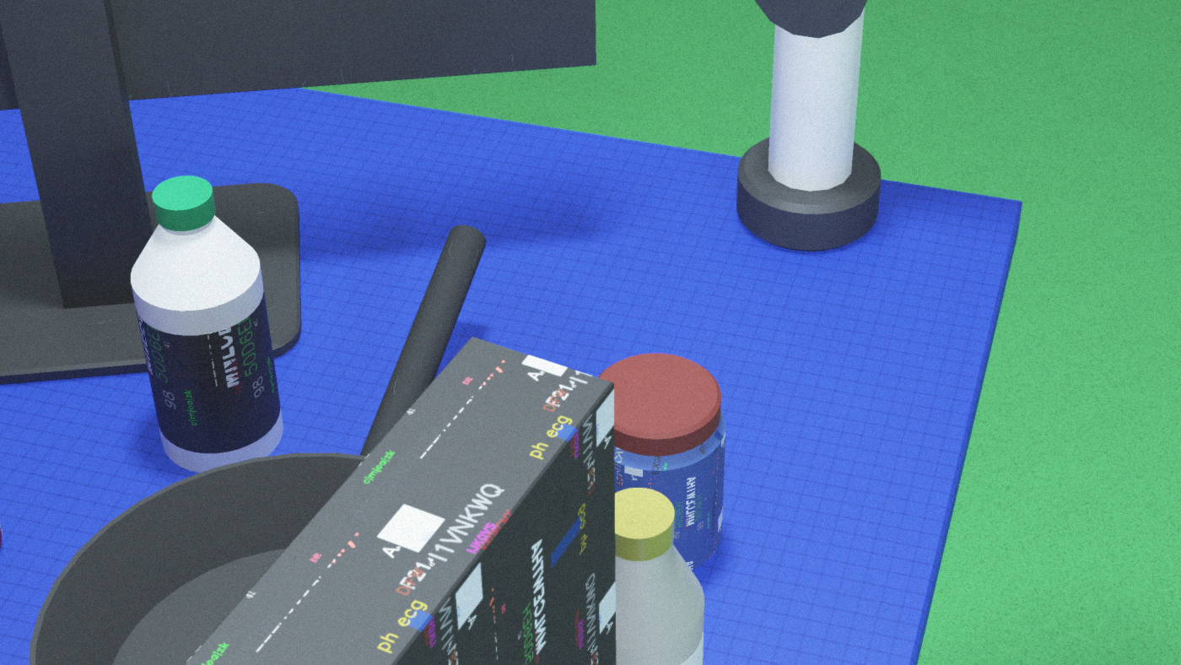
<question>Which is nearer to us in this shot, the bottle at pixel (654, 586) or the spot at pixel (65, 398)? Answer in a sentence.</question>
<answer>The closer one is the bottle at pixel (654, 586).</answer>
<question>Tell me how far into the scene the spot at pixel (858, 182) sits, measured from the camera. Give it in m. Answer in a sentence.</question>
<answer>I'd say 1.26 m.</answer>
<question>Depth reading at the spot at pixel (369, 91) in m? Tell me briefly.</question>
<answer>Depth: 2.60 m.</answer>
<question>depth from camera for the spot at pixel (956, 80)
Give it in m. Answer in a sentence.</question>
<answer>The camera is 2.60 m from the spot at pixel (956, 80).</answer>
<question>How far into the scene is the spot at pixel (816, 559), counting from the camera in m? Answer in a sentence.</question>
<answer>I'd estimate 1.07 m.</answer>
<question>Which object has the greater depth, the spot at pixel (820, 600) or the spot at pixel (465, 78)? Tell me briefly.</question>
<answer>Probably the spot at pixel (465, 78).</answer>
